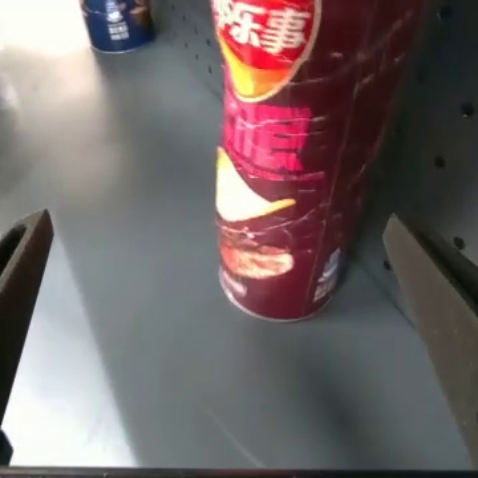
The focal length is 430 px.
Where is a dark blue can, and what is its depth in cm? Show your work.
Pixel: (120, 25)
Opposite edges: (86, 26), (153, 26)
Size in pixels = 153 - 86 = 67 px
Real size: about 6.4 cm
Distance from the camera = focal length * real size / size in pixels = 430 * 6.4 / 67 = 41.1 cm
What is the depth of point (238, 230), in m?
0.19
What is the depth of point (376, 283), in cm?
24.8
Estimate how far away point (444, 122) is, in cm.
16.5
